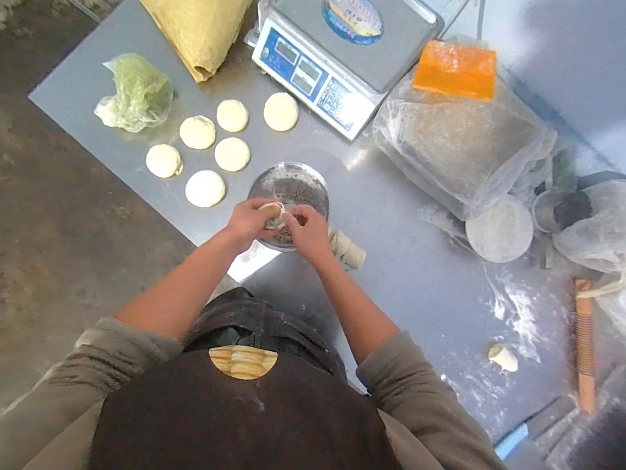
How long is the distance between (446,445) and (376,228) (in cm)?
49.3

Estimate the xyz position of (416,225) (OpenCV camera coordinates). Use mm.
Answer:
(278, -26, 710)

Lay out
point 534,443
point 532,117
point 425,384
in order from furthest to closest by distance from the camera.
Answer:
point 534,443, point 532,117, point 425,384

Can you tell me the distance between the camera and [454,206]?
0.643m

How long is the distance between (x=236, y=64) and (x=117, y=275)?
1366 millimetres

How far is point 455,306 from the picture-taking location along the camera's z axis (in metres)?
0.715

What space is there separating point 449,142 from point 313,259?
0.441 meters

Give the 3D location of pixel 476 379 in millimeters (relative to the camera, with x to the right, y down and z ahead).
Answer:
(448, 394, 720)

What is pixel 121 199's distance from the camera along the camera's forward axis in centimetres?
148.5

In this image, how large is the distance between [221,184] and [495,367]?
2.882 feet

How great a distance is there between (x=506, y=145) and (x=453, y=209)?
195 millimetres

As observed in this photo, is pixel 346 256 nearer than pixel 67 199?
Yes

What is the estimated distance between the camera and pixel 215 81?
28.14 inches

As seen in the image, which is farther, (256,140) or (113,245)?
(113,245)

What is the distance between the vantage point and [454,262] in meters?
0.713

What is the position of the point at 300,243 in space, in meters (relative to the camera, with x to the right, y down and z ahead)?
(-0.024, 0.017, 0.522)

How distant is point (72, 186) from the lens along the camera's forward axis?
1.509 m

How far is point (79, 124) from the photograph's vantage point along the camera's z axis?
68.7 centimetres

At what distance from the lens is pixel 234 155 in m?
0.675

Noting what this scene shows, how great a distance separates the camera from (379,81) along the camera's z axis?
23.61 inches

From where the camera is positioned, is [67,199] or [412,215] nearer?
[412,215]

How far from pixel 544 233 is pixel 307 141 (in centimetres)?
65.9

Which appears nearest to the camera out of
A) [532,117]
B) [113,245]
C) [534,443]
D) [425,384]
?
[425,384]
